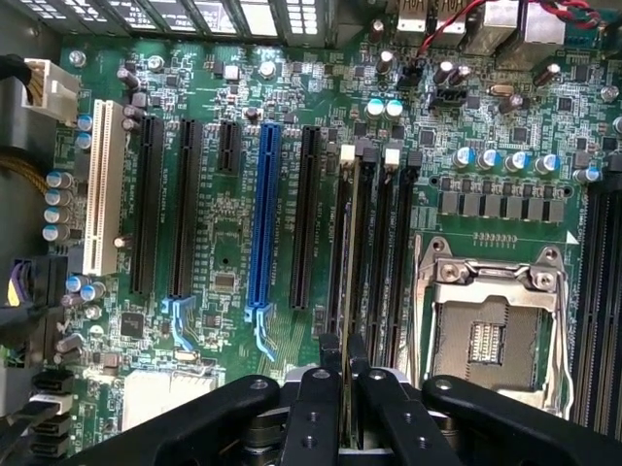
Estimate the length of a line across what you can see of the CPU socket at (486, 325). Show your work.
Actual span ~ 7.5 cm
Edges: (414, 320), (567, 332)
Apparent span = sqrt((567 - 414)**2 + (332 - 320)**2) = 153 px
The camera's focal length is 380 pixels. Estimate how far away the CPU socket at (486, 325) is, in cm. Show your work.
Depth = focal length * actual span / apparent span = 380 * 7.5 / 153 = 18.6 cm
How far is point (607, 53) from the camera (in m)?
0.186
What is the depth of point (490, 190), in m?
0.189
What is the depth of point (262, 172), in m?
0.186
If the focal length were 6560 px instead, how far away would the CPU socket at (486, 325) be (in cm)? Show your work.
Depth = focal length * actual span / apparent span = 6560 * 7.5 / 153 = 321.6 cm
